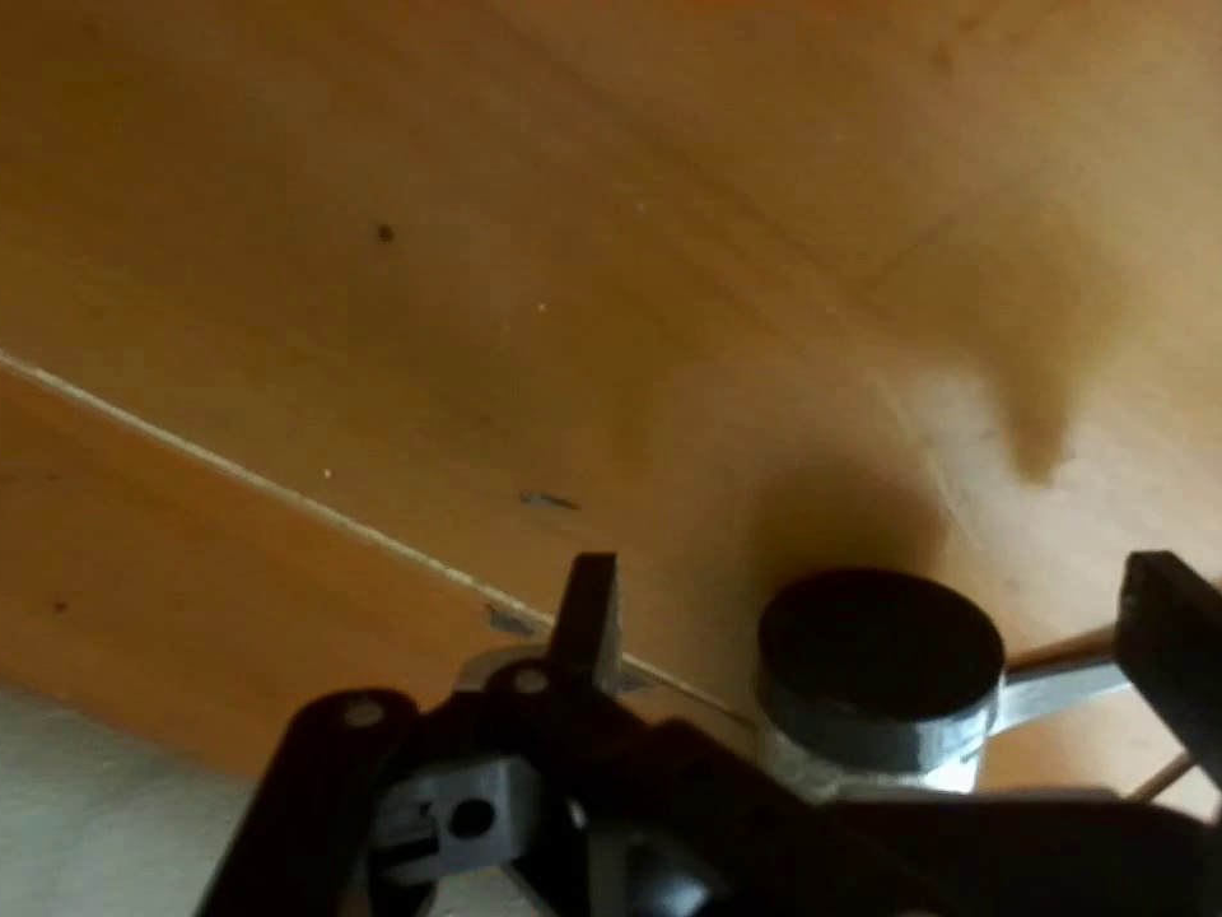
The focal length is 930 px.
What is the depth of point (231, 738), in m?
0.214
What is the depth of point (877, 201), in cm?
15.1
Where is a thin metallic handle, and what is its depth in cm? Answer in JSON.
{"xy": [1058, 694], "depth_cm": 19.9}
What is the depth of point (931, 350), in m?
0.163
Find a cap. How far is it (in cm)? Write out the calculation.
Location: (881, 669)
Endpoints: (760, 657), (999, 683)
Size in the image = sqrt((999 - 760)^2 + (683 - 657)^2) = 240 px
Real size: about 4.2 cm
Distance = focal length * real size / size in the image = 930 * 4.2 / 240 = 16.3 cm
